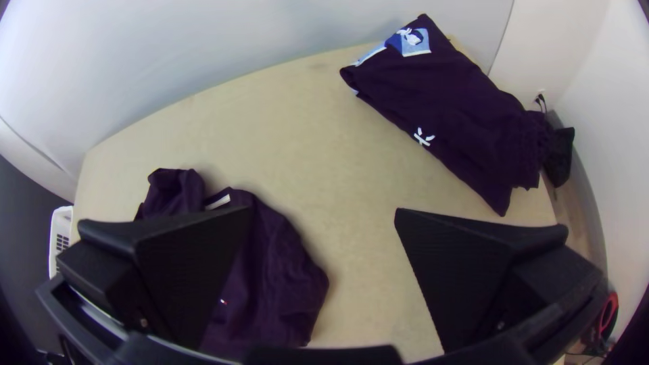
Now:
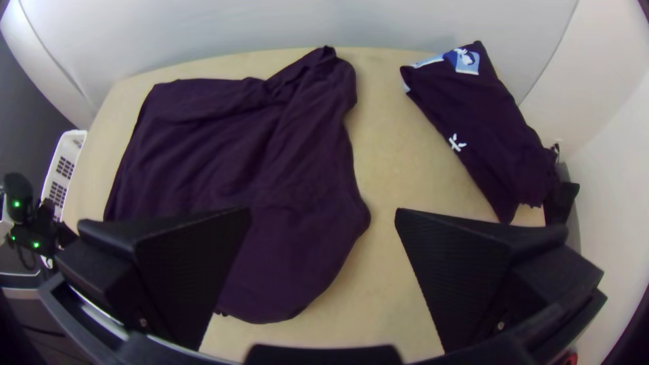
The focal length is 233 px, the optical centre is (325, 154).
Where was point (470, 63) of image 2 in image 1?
[418, 42]
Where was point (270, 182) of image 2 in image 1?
hidden
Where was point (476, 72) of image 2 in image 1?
[428, 50]
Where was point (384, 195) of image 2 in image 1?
[353, 218]
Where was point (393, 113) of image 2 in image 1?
[347, 122]
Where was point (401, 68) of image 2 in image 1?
[341, 71]
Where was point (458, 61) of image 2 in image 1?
[403, 44]
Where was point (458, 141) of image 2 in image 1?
[424, 135]
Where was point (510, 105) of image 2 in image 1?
[476, 76]
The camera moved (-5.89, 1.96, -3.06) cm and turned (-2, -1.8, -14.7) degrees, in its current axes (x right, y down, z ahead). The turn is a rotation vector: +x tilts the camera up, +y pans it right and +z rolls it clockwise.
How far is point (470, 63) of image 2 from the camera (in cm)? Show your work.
In image 1: (418, 42)
Lens distortion: too large to triangulate
Depth by eye ≈ 30.8 cm
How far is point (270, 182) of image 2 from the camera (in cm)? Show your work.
In image 1: hidden, so can't triangulate
Depth by eye ≈ 31.7 cm
